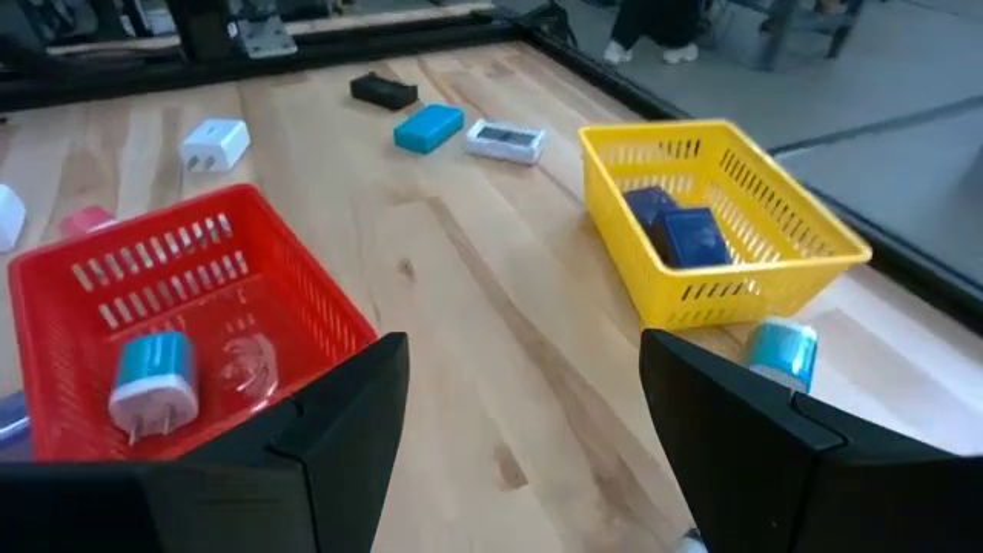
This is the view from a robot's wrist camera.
Q: Is the tool tip left of the white plug block at pixel column 212, row 146?
[A] Yes [B] No
A: [B]
Q: Is the tool tip left of the red basket at pixel column 203, row 269?
[A] No [B] Yes
A: [A]
Q: Is the tool tip left of the light-blue plug block at pixel column 435, row 122?
[A] Yes [B] No
A: [B]
Q: Is the white plug block at pixel column 212, row 146 beyond where the jaws end up after a 60 cm advance along their pointing direction?
[A] Yes [B] No
A: [B]
Q: Quick one: in the hand's frame, is the white plug block at pixel column 212, row 146 up or down from the tool line, and how far? No need to be exact.
A: up by 1 cm
